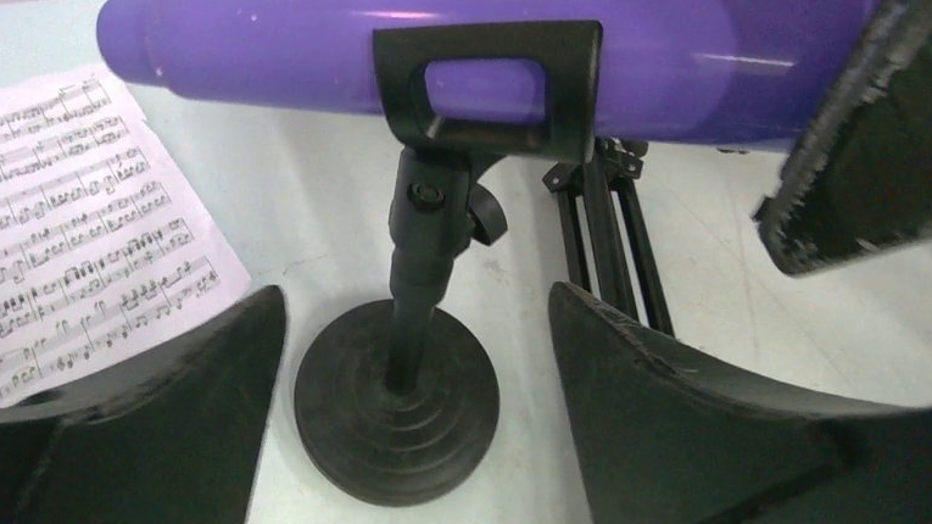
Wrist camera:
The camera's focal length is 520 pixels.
Measured sideways from the fingers, the position of the short black round-based holder at (396, 384) is 0.010 meters left.
The axial distance from the jaws to the short black round-based holder at (396, 384) is 0.030 meters.
